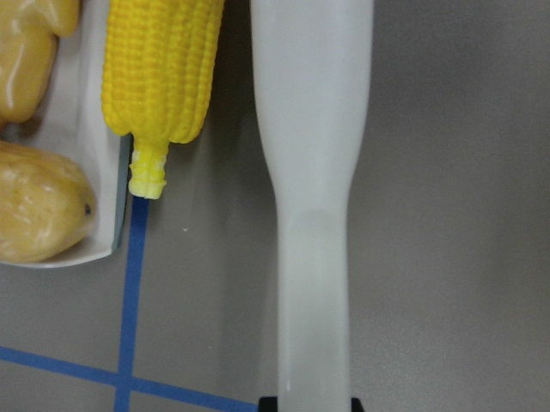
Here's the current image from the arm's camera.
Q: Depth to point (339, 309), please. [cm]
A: Roughly 12.1 centimetres from the viewpoint.
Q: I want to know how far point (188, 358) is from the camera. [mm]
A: The camera is 251 millimetres from point (188, 358).
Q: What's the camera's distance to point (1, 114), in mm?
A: 204 millimetres or so.
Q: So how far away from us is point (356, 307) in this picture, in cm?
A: Maybe 23.3 centimetres.
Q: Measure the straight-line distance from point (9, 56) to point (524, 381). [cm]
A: Around 33.0 centimetres, point to point.
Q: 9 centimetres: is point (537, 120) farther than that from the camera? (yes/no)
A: yes
